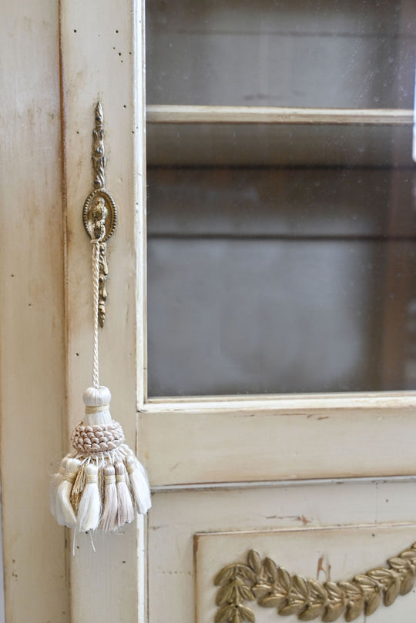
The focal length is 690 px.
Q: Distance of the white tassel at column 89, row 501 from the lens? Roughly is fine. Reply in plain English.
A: Approximately 0.42 m.
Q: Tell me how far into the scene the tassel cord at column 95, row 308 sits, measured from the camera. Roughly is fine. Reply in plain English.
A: Roughly 0.45 m.
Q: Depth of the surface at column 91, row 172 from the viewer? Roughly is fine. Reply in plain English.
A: It's about 0.44 m away.
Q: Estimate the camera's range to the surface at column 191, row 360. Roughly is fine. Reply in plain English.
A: Roughly 0.48 m from the viewpoint.
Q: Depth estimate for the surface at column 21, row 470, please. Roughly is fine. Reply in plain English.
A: It's roughly 0.47 m from the lens.
